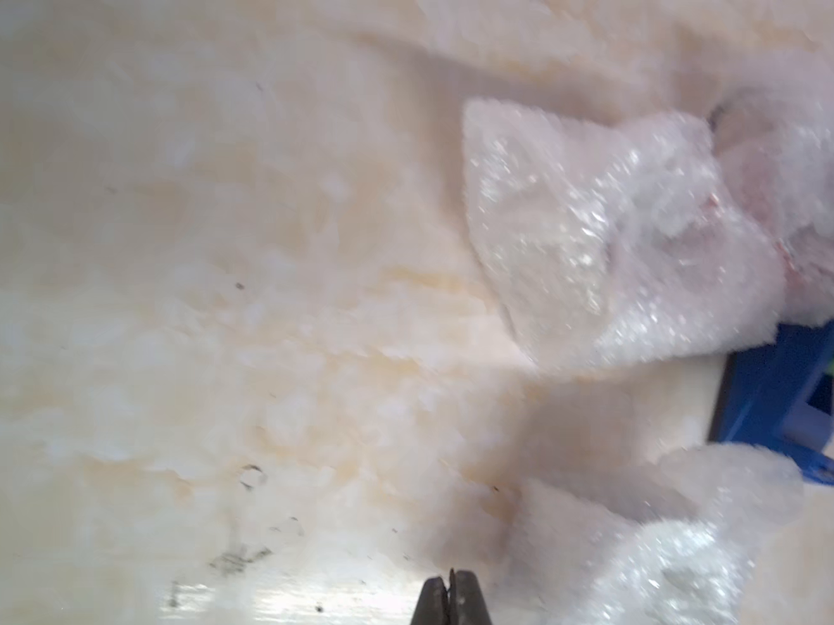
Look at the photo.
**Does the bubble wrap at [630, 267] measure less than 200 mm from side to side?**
Yes

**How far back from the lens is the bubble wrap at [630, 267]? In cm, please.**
19.7 cm

